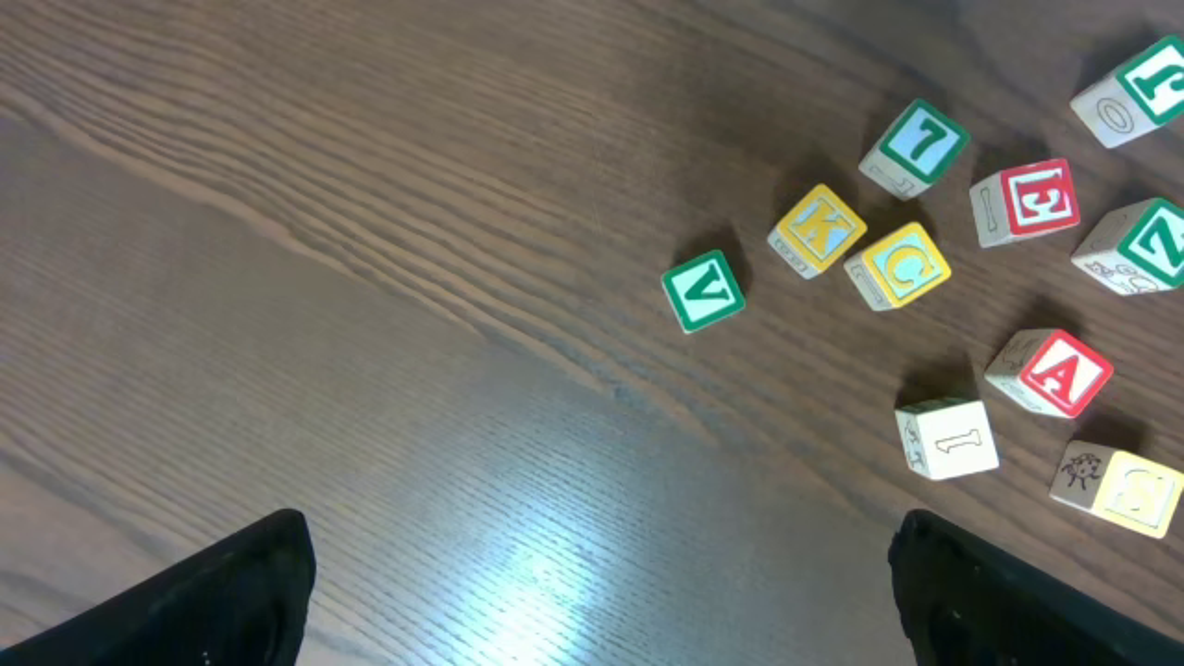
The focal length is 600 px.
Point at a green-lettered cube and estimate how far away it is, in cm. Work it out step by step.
Pixel: (700, 285)
Edges: (672, 306), (734, 277)
Size in pixels = sqrt((734 - 672)**2 + (306 - 277)**2) = 68 px
Real size ~ 3.1 cm
Depth = focal length * real size / size in pixels = 600 * 3.1 / 68 = 27.4 cm
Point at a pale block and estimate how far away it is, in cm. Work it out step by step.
Pixel: (948, 437)
Edges: (937, 400), (956, 476)
Size in pixels = sqrt((956 - 937)**2 + (476 - 400)**2) = 78 px
Real size ~ 3.4 cm
Depth = focal length * real size / size in pixels = 600 * 3.4 / 78 = 26.2 cm
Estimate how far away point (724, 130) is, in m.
0.311
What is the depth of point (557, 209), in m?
0.320
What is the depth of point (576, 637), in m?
0.313
